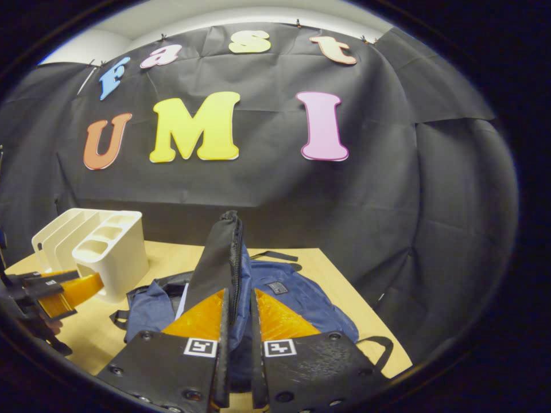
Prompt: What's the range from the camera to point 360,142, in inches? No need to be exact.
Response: Its depth is about 23 in.

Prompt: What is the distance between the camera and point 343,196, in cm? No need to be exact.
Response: It's 65 cm away.

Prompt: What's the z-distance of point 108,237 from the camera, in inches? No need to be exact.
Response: 13 in.

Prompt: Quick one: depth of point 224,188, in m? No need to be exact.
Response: 0.62 m, roughly.

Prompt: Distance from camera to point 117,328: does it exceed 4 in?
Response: yes

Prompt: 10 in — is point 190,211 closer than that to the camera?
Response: no

